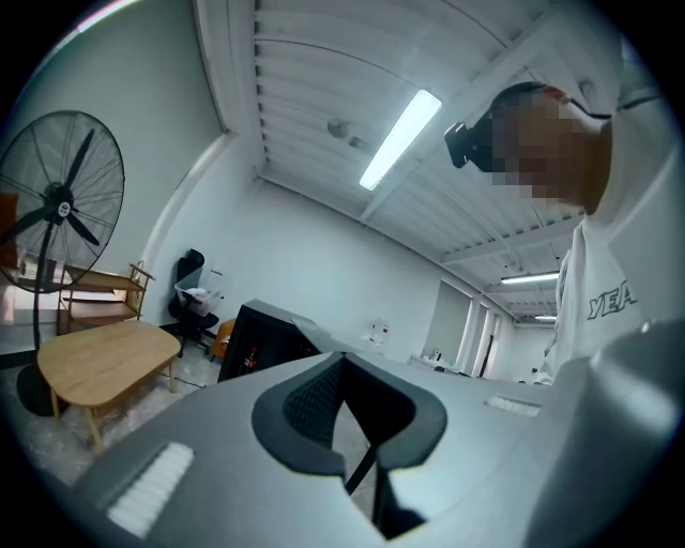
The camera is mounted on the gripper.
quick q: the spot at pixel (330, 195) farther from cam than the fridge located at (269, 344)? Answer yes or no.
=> Yes
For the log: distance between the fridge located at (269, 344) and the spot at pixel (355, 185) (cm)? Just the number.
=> 225.9
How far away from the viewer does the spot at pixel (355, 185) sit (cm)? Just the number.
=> 218.7
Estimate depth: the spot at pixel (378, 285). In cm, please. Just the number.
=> 274.8
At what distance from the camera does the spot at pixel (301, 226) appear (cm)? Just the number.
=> 253.0
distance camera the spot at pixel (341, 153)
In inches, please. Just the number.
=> 67.6
